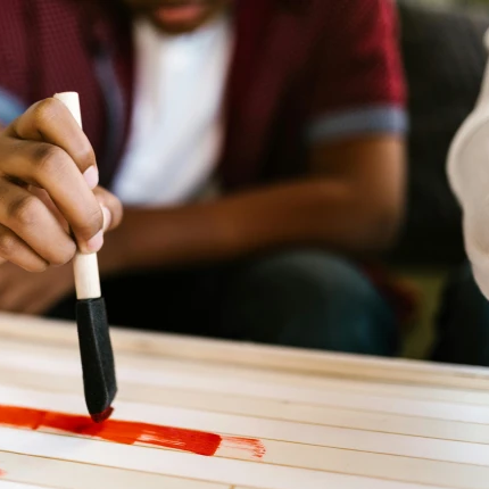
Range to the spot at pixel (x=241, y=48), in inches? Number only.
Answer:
32.6
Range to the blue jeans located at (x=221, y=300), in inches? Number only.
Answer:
31.3
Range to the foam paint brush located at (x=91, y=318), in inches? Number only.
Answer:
22.1
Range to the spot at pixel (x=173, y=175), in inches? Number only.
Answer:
34.6
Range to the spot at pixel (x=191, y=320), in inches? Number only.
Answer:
32.4
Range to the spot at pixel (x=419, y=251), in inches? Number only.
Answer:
40.1
